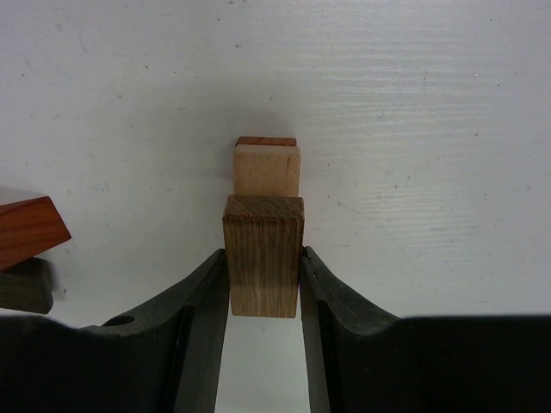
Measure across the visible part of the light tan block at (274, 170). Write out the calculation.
Real size: about 2.9 cm
Edge pixels: (234, 169), (299, 171)
Apparent size = sqrt((299 - 234)^2 + (171 - 169)^2) = 65 px
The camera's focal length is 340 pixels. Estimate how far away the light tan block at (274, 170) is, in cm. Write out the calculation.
Distance from the camera = focal length * real size / apparent size = 340 * 2.9 / 65 = 15.2 cm
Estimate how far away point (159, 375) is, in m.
0.06
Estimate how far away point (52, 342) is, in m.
0.04
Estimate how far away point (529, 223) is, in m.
0.19
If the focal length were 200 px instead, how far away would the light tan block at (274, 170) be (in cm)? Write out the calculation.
Distance from the camera = focal length * real size / apparent size = 200 * 2.9 / 65 = 8.9 cm
